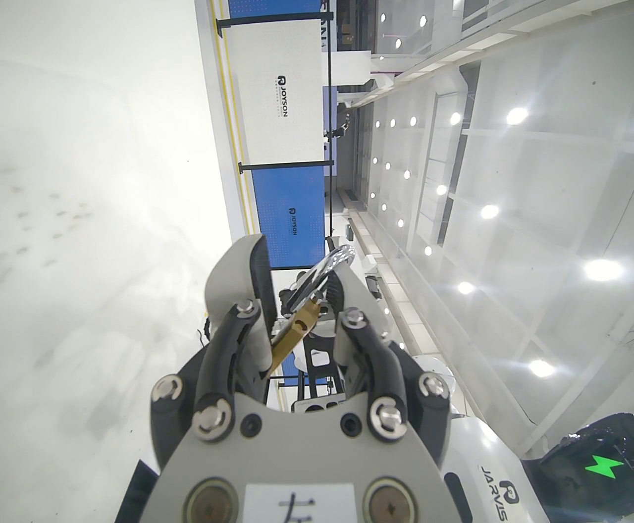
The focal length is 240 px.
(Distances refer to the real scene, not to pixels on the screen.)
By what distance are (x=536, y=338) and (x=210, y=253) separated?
5137 millimetres

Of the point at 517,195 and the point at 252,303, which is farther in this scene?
the point at 517,195

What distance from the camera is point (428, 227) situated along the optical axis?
229.67 inches

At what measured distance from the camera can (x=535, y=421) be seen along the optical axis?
3.636 meters

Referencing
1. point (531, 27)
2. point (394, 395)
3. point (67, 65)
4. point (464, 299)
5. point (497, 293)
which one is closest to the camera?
point (394, 395)

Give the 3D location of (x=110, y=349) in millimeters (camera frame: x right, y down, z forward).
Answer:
(-208, 92, 238)

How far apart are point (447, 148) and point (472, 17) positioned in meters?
2.258

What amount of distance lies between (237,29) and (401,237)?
6016 mm

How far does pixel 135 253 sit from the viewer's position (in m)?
0.279

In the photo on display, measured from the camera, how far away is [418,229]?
20.253 feet

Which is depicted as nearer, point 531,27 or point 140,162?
point 140,162

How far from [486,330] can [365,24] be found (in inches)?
310.00

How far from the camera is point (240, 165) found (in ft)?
9.351

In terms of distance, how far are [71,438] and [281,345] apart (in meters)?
0.235

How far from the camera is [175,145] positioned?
36.2cm

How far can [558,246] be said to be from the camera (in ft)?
10.518

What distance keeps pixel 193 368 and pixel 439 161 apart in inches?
255.83

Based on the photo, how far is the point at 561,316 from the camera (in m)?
3.241

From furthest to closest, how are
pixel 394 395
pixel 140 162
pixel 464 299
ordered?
pixel 464 299 > pixel 140 162 > pixel 394 395

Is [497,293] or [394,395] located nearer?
[394,395]

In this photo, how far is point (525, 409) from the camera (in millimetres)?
3793

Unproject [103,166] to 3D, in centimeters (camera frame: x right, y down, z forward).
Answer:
(-20.6, -9.7, 22.7)

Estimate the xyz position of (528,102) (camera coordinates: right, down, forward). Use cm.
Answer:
(339.2, -246.2, 331.7)
